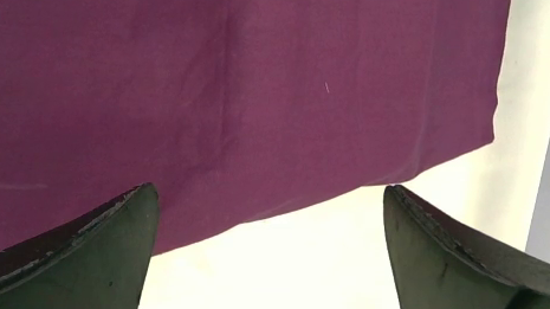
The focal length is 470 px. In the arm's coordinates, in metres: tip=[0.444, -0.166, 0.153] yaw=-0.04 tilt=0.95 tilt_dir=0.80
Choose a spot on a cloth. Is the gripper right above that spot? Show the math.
Cloth: pixel (261, 33)
Where the gripper would land: (118, 130)
Gap right in the image ~ 0.067 m
Gap up in the image ~ 0.048 m
Image right, in the arm's axes = (cos(yaw), sin(yaw)) = (cos(-0.04), sin(-0.04)) = (0.999, -0.040)
Image up, in the arm's axes = (-sin(yaw), cos(yaw)) = (0.040, 0.999)
Move = gap right * image right + gap up * image up = 0.067 * (0.999, -0.040) + 0.048 * (0.040, 0.999) = (0.069, 0.045) m
Goal = tip + move = (0.444, -0.166) + (0.069, 0.045) = (0.513, -0.121) m
Length of the move = sqrt(0.069**2 + 0.045**2) = 0.082 m
Lined up (within 0.02 m)? 0.082 >= 0.02, so no
